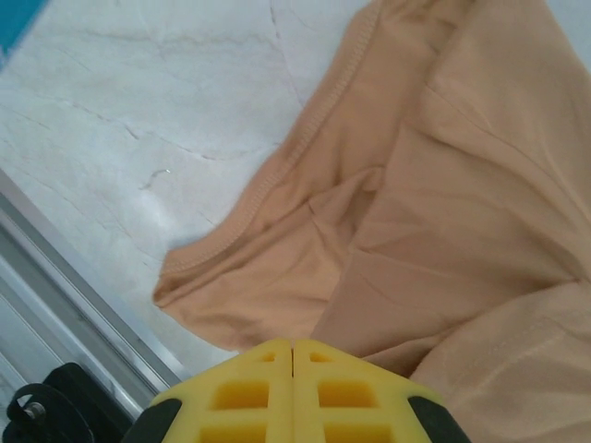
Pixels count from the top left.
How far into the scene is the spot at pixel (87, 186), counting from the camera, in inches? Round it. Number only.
9
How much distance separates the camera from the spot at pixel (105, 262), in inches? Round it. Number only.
9
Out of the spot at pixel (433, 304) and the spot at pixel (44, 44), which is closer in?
spot at pixel (433, 304)
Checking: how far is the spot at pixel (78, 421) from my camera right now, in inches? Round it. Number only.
9
